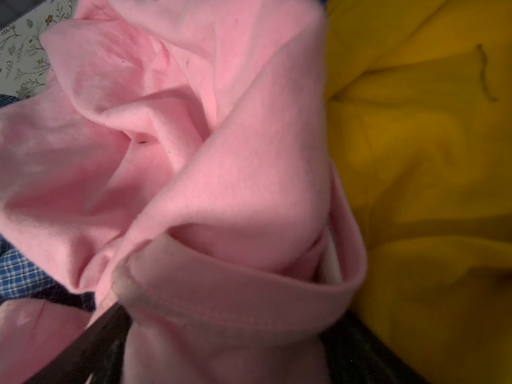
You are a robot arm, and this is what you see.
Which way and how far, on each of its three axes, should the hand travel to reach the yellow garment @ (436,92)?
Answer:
3.2 in right, 3.2 in up and 1.1 in forward in the gripper frame.
